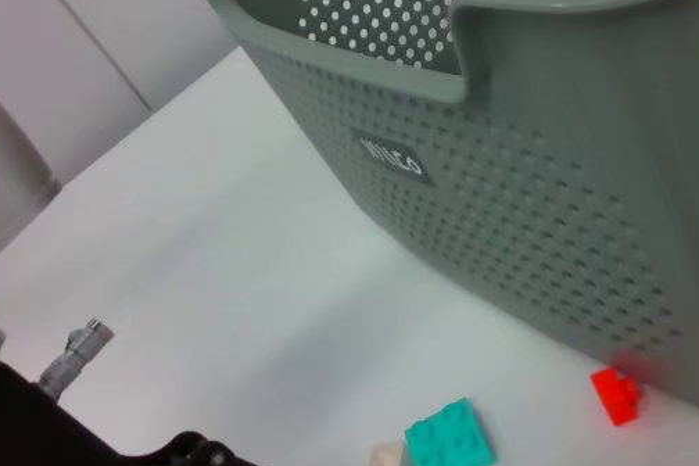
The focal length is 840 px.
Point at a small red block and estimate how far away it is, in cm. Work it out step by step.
Pixel: (620, 394)
Opposite edges: (608, 370), (632, 419)
Size in pixels = sqrt((632 - 608)^2 + (419 - 370)^2) = 55 px
Physical size ≈ 2.1 cm
Depth = focal length * physical size / size in pixels = 840 * 2.1 / 55 = 32.1 cm
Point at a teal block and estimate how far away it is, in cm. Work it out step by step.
Pixel: (450, 450)
Opposite edges: (415, 465), (480, 428)
Size in pixels = sqrt((480 - 415)^2 + (465 - 428)^2) = 75 px
Physical size ≈ 3.1 cm
Depth = focal length * physical size / size in pixels = 840 * 3.1 / 75 = 34.7 cm
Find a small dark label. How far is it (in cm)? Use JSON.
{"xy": [394, 156], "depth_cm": 34.2}
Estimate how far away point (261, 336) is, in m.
0.48
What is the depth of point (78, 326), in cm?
59.2
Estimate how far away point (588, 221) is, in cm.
25.6
